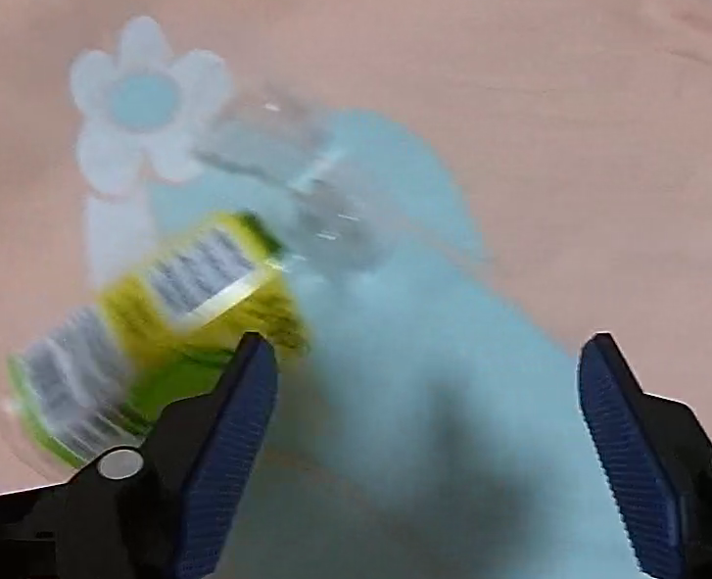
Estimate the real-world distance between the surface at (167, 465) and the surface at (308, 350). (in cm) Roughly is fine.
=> 15 centimetres
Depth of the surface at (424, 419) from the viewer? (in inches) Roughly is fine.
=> 8 inches
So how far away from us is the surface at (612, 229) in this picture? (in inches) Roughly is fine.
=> 9 inches
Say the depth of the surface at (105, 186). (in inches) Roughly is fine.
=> 12 inches
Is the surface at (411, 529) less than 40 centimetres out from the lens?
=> yes
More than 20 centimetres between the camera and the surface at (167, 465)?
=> no
